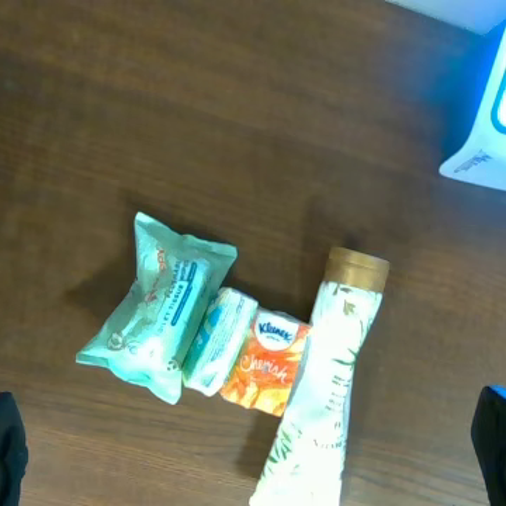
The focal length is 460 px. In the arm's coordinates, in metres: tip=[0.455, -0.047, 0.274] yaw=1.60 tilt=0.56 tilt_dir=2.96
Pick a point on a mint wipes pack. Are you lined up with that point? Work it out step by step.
Mint wipes pack: at (139, 345)
Going straight down, the gripper lands at: (207, 330)
Offset right in the picture ≈ -0.046 m
Offset up in the picture ≈ -0.009 m
Picture right, in the arm's axes = (cos(yaw), sin(yaw)) = (cos(1.60), sin(1.60)) = (-0.029, 1.000)
Picture up, in the arm's axes = (-sin(yaw), cos(yaw)) = (-1.000, -0.029)
Move = offset right × picture right + offset up × picture up = -0.046 × (-0.029, 1.000) + (-0.009) × (-1.000, -0.029) = (0.010, -0.046) m
New position = tip + move = (0.455, -0.047) + (0.010, -0.046) = (0.465, -0.093) m
Distance to move = √(0.010² + (-0.046)²) = 0.047 m
Lined up (within 0.02 m)? 0.047 ≥ 0.02, so no
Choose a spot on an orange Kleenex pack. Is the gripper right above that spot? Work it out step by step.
Orange Kleenex pack: at (264, 371)
Going straight down, the gripper lands at: (207, 330)
Offset right in the picture ≈ 0.045 m
Offset up in the picture ≈ -0.031 m
Picture right, in the arm's axes = (cos(yaw), sin(yaw)) = (cos(1.60), sin(1.60)) = (-0.029, 1.000)
Picture up, in the arm's axes = (-sin(yaw), cos(yaw)) = (-1.000, -0.029)
Move = offset right × picture right + offset up × picture up = 0.045 × (-0.029, 1.000) + (-0.031) × (-1.000, -0.029) = (0.030, 0.046) m
New position = tip + move = (0.455, -0.047) + (0.030, 0.046) = (0.485, -0.001) m
Distance to move = √(0.030² + 0.046²) = 0.055 m
Lined up (within 0.02 m)? 0.055 ≥ 0.02, so no
